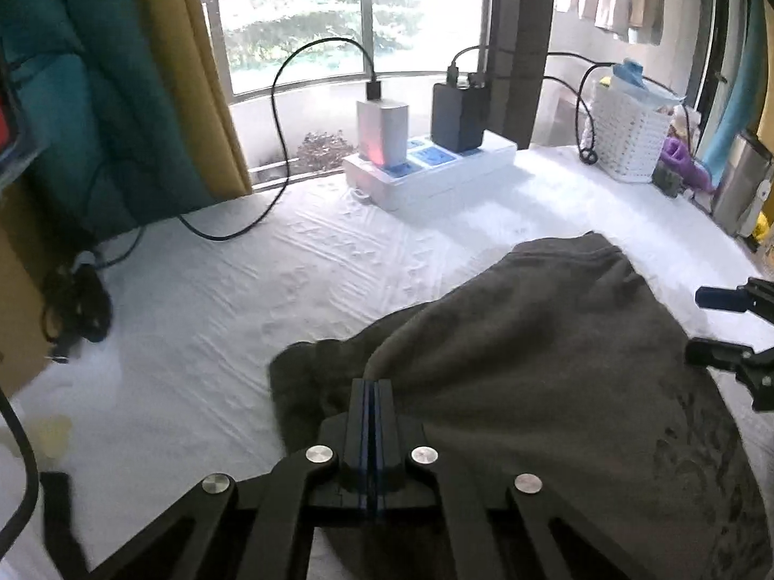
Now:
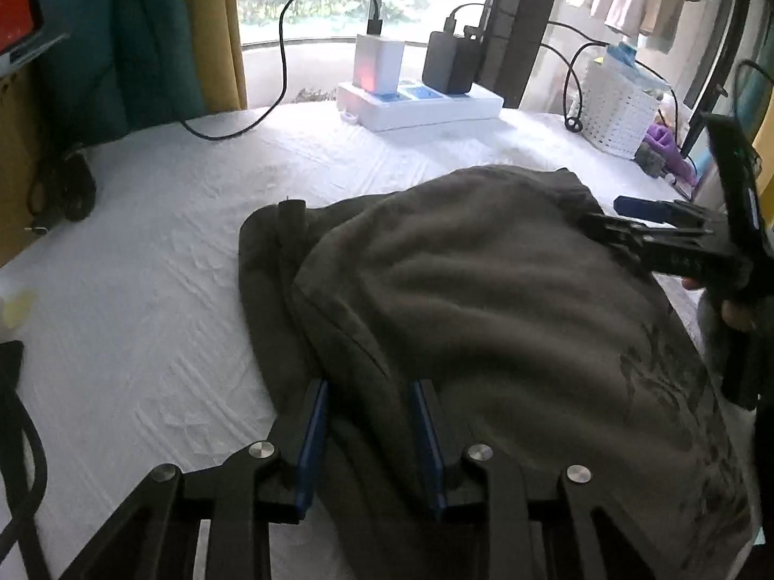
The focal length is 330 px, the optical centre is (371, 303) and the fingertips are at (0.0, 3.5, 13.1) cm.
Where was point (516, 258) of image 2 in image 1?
[559, 356]
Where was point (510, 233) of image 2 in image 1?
[552, 326]
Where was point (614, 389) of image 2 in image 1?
[649, 476]
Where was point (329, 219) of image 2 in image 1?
[364, 349]
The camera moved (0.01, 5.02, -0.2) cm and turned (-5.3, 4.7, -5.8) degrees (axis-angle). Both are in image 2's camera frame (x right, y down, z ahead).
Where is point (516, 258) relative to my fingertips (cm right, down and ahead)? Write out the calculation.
Match in image 1: (559, 356)
Lens distortion: too large to triangulate
Depth: about 16.5 cm
Right of the camera: about 7.8 cm
Down from the camera: about -2.4 cm
Offset = (right, down, depth) - fingertips = (7.8, -2.4, 16.5) - (0.0, 3.5, 13.1) = (7.8, -5.9, 3.4) cm
Is that point where the fingertips would close? no
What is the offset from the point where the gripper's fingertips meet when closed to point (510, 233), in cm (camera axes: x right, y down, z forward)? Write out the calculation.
Match in image 1: (552, 326)
Lens distortion: too large to triangulate
Depth: about 17.7 cm
Right of the camera: about 8.1 cm
Down from the camera: about -4.1 cm
Offset = (right, down, depth) - fingertips = (8.1, -4.1, 17.7) - (0.0, 3.5, 13.1) = (8.1, -7.6, 4.6) cm
Is that point where the fingertips would close? no
